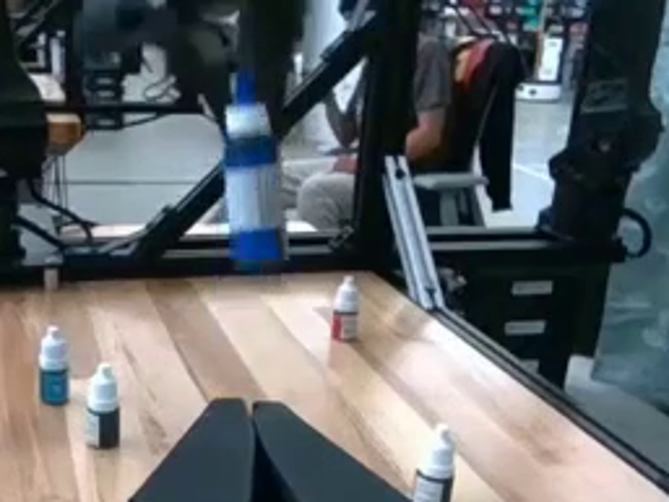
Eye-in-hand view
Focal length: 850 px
- camera range to pixel x=480, y=448: 518 mm
- pixel x=339, y=339 distance from lens: 661 mm
- pixel x=555, y=407 z-depth: 587 mm
- distance camera to pixel x=6, y=149: 669 mm
- depth reading for pixel x=553, y=466: 508 mm
- camera-to-pixel x=251, y=66 distance: 511 mm
- straight-line distance pixel x=251, y=66 to pixel x=6, y=149: 272 mm
- pixel x=480, y=448 ↔ pixel x=261, y=498 distance: 452 mm
